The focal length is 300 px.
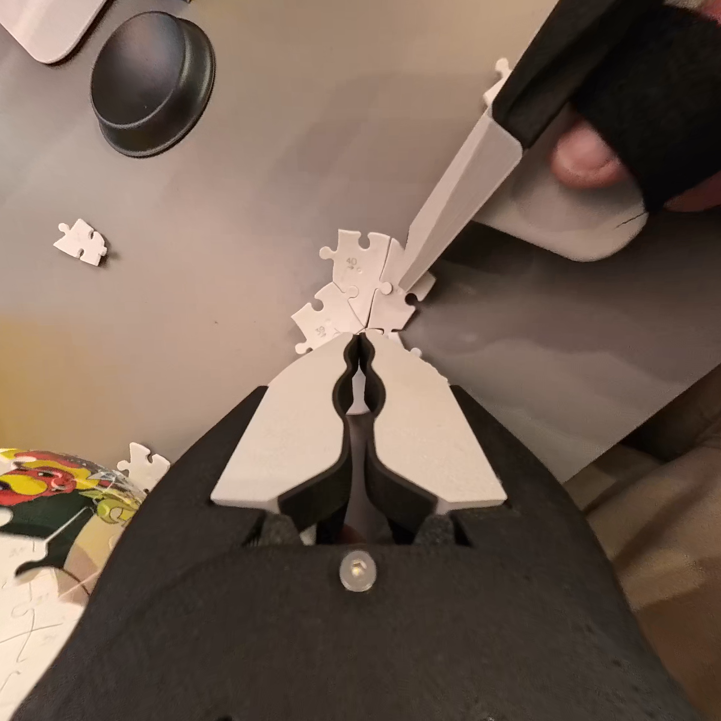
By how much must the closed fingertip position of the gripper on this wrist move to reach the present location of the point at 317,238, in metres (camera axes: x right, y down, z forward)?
(-0.023, -0.053, 0.016)

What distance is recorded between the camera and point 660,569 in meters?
0.118

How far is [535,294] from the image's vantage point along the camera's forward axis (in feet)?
0.428

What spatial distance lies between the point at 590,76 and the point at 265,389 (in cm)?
11.6

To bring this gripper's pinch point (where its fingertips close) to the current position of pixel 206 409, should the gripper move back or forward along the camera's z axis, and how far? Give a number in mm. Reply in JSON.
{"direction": "forward", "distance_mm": 24}

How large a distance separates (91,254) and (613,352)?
289 millimetres

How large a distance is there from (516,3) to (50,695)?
261 mm

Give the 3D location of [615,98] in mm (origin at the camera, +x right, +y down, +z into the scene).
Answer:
(59, -60, 69)

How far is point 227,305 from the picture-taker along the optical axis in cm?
16.9

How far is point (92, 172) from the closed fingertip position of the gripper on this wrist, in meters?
0.221

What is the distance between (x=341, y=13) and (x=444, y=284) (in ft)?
0.536

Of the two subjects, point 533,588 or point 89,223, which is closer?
point 533,588

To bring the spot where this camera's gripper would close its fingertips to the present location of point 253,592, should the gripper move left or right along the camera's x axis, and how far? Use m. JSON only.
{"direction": "left", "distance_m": 0.017}

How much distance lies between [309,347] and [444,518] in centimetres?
10.7

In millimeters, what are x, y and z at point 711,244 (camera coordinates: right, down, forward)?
(135, -45, 116)

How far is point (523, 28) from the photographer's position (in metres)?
0.140

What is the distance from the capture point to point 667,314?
11.8cm

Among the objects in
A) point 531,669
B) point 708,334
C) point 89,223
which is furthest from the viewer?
point 89,223

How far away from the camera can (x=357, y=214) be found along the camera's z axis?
154 millimetres

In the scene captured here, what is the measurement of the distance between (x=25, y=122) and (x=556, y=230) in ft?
1.186

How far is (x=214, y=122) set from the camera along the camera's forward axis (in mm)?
181

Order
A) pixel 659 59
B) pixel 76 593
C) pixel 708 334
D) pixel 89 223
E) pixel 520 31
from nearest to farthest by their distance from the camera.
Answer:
pixel 659 59 → pixel 76 593 → pixel 708 334 → pixel 520 31 → pixel 89 223

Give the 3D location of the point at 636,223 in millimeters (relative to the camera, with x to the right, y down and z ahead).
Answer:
(82, -41, 90)

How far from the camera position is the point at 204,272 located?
0.174m

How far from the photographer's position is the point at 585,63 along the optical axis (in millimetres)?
68

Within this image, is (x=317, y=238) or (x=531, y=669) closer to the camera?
(x=531, y=669)

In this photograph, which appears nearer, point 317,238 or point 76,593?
point 76,593
